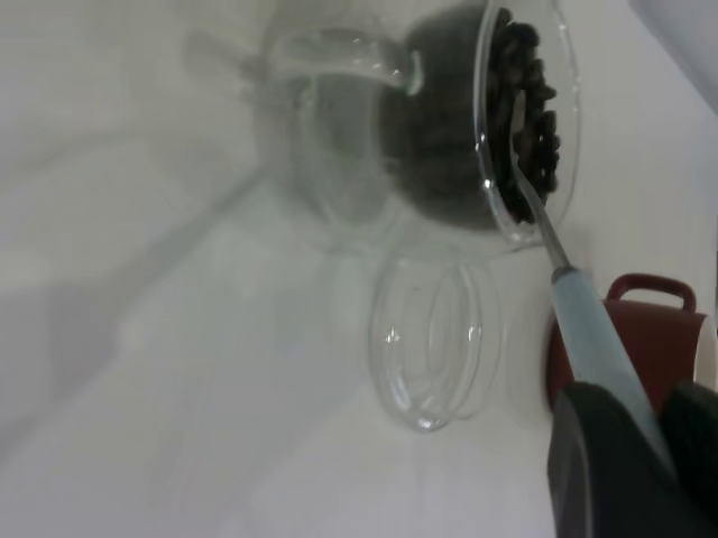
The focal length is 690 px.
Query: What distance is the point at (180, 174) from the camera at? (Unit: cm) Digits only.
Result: 20.9
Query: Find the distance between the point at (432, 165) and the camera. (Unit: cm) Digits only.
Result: 22.1
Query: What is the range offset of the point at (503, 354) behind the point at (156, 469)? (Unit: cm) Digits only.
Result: 18.8
